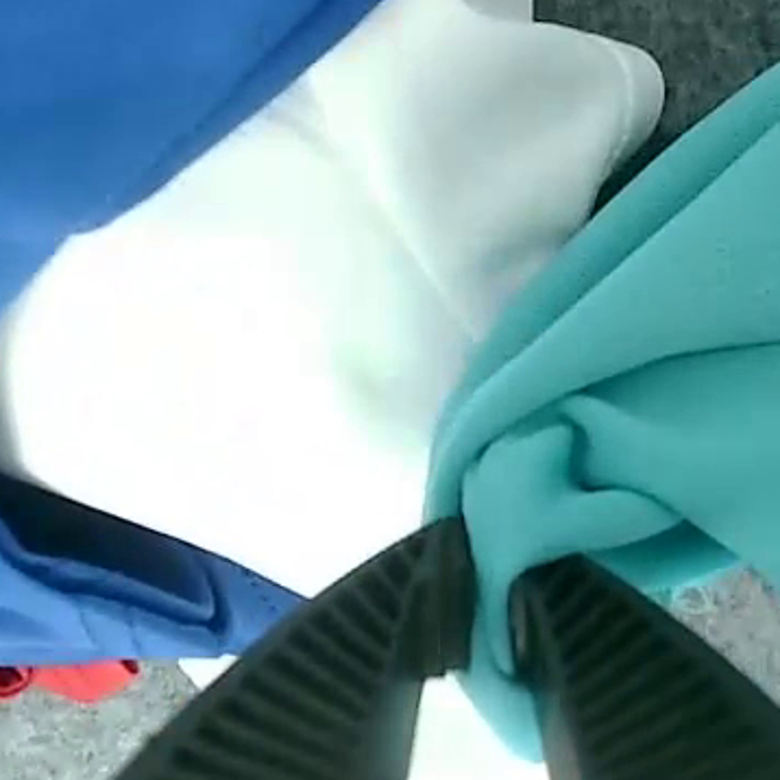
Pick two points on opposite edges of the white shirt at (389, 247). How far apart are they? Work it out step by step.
Physical size ~ 10.7 cm
Opposite edges: (106, 510), (614, 41)
Size in pixels = sqrt((614 - 106)**2 + (510 - 41)**2) = 691 px
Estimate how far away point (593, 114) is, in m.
0.16
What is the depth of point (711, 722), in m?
0.09
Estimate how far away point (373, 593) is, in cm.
11.2
